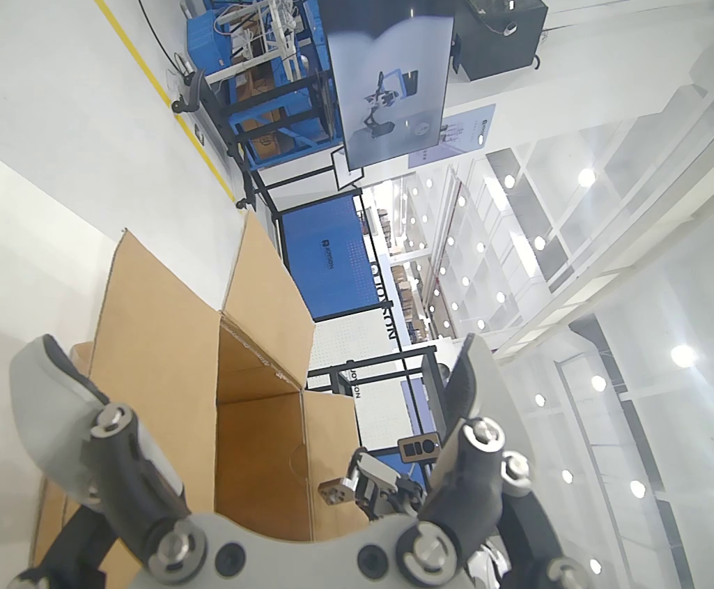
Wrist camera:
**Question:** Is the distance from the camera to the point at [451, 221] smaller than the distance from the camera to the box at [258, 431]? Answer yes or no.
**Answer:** no

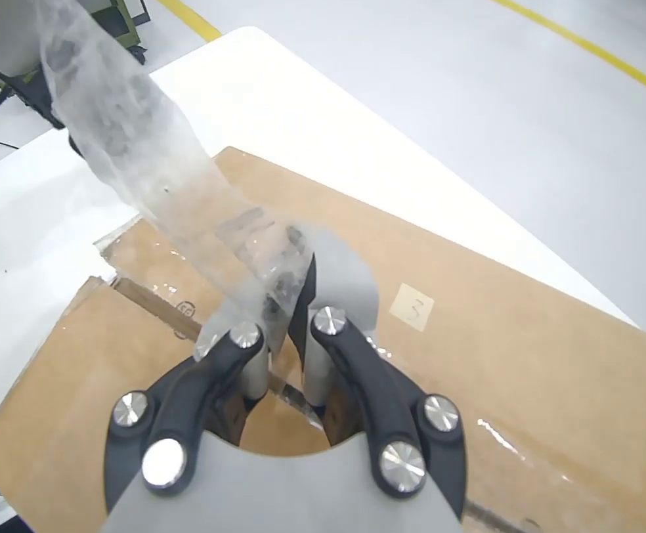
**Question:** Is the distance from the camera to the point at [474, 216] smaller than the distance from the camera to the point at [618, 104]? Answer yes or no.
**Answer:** yes

